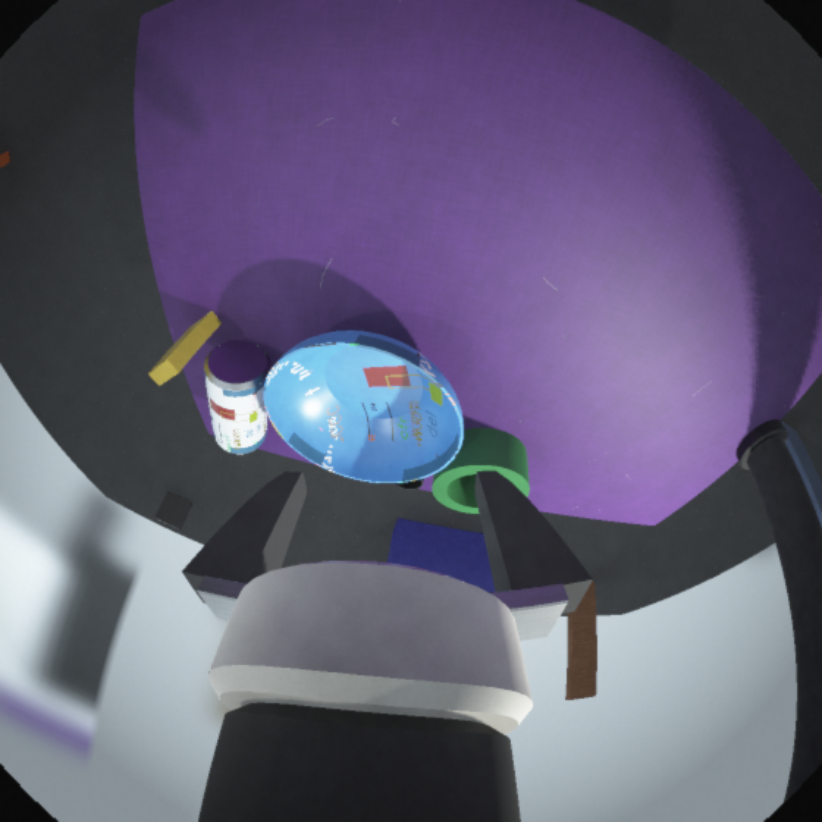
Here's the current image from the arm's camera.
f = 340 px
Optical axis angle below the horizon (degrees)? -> 42
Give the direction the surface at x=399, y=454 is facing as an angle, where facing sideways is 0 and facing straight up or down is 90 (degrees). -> 34
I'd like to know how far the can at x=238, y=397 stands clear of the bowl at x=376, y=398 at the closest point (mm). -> 13
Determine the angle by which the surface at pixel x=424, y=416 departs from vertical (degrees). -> 52
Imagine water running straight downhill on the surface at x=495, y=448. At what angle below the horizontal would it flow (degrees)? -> 90
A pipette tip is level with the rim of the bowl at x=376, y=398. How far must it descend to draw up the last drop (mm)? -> 55
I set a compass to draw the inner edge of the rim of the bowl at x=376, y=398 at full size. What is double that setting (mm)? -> 173
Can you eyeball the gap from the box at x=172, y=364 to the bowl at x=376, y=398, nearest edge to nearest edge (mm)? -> 79
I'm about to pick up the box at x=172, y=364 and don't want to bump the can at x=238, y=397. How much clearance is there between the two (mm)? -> 12
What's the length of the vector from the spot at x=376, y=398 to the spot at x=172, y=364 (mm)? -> 198
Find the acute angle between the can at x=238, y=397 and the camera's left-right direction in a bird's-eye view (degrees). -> 69
